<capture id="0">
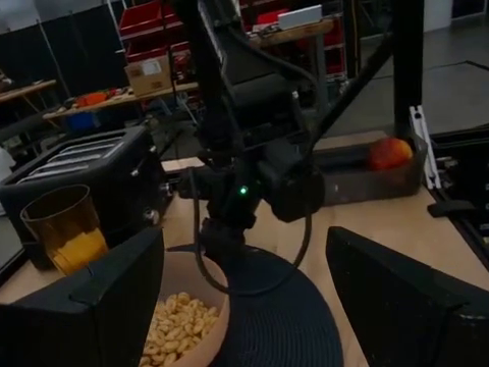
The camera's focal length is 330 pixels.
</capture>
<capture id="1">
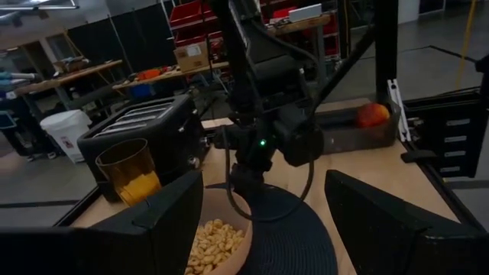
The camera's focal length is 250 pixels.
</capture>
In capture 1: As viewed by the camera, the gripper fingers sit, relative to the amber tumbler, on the right.
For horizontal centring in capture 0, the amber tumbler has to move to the right.
